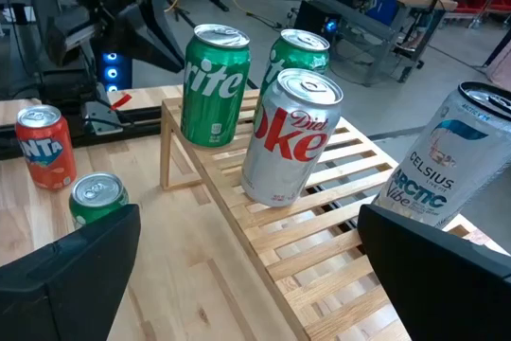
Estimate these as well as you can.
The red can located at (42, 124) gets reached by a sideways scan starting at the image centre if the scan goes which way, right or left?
Left
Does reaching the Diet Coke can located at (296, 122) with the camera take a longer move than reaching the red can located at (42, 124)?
No
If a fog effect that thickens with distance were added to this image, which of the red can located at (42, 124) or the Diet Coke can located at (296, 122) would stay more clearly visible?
The Diet Coke can
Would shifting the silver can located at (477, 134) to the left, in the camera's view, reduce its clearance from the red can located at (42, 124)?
Yes
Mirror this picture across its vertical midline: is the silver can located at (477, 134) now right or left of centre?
Left
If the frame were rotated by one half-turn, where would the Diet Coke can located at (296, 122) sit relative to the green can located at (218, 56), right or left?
Left
